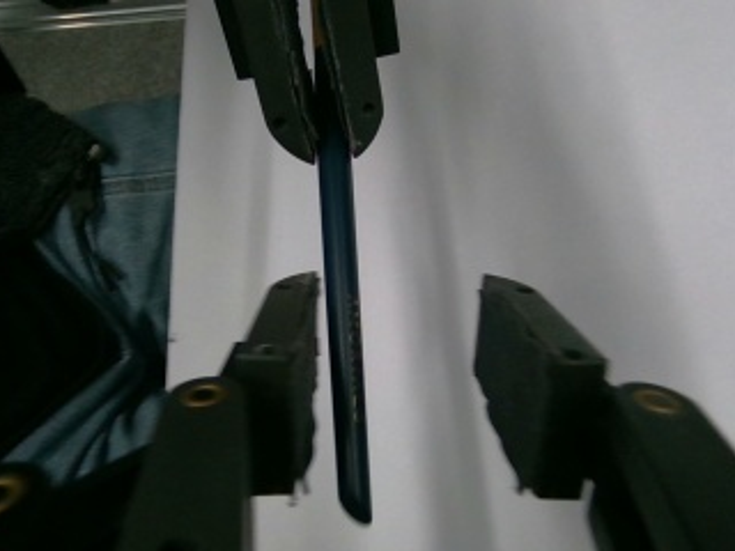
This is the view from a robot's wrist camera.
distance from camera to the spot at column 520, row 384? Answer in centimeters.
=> 8.3 centimeters
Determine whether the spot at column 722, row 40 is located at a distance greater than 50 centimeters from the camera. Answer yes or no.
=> No
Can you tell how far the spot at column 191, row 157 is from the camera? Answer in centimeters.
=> 21.6 centimeters
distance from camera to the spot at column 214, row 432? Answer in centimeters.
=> 6.3 centimeters
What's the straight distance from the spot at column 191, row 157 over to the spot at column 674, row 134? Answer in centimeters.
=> 20.6 centimeters
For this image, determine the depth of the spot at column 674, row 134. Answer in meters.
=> 0.213 meters
